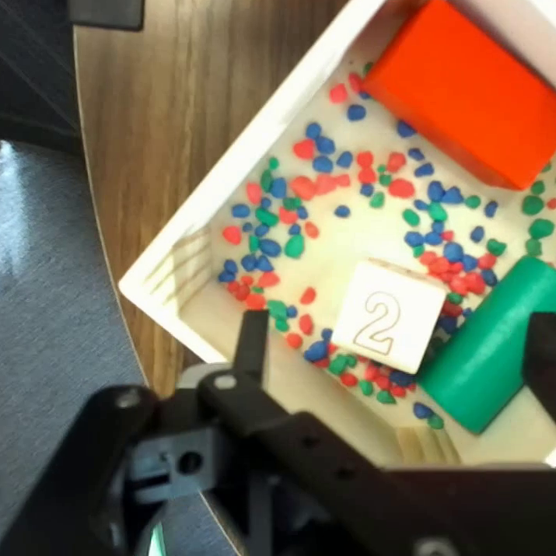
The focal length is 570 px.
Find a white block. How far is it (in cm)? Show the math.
Location: (392, 304)
Edges: (373, 358), (404, 269)
Span in pixels = √((404 - 373)² + (358 - 269)²) = 94 px
Real span ≈ 3.4 cm
Distance from the camera = focal length · real span / span in pixels = 570 · 3.4 / 94 = 20.6 cm
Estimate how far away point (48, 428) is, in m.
0.910
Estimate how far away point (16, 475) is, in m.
0.928
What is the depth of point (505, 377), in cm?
20.2
